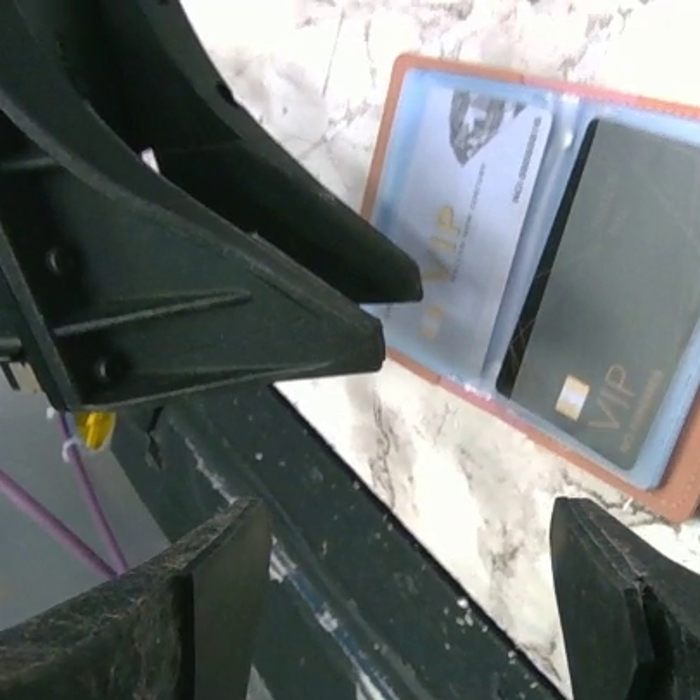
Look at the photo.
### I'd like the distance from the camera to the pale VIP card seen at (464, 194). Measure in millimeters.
243 mm

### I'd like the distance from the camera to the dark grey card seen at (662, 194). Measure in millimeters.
197 mm

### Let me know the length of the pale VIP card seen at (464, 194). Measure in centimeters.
8.8 cm

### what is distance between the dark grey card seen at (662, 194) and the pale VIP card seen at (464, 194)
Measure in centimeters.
7.0 cm

